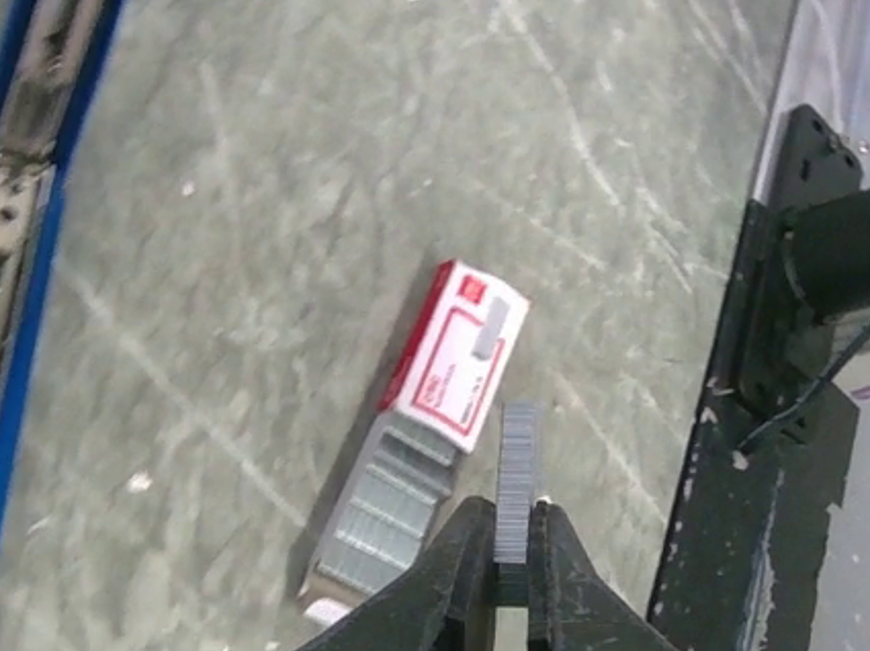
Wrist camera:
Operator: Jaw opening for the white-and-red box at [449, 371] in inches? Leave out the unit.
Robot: 1.5
